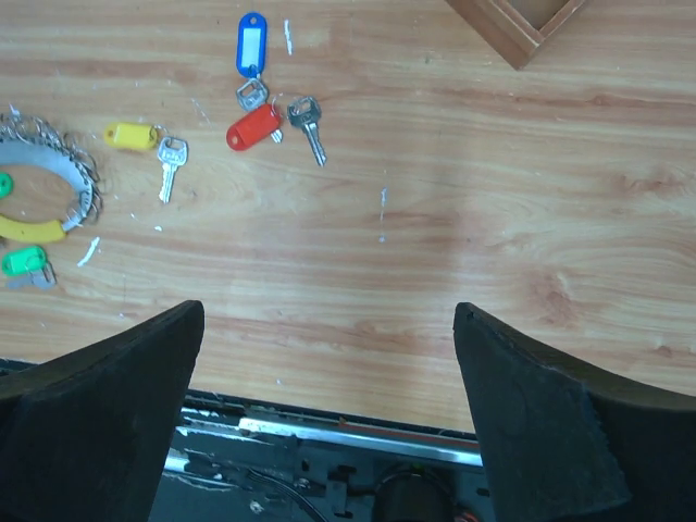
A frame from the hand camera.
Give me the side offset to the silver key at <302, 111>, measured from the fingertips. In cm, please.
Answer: left by 2.6
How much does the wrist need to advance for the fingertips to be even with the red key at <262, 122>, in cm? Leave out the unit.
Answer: 21.0
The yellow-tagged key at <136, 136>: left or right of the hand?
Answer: left
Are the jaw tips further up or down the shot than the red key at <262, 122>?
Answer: down
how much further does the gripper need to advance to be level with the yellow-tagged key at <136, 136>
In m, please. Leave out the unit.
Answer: 0.218
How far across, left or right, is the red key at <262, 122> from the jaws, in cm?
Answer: left by 5.7
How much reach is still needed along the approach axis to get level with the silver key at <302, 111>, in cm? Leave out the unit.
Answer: 21.5
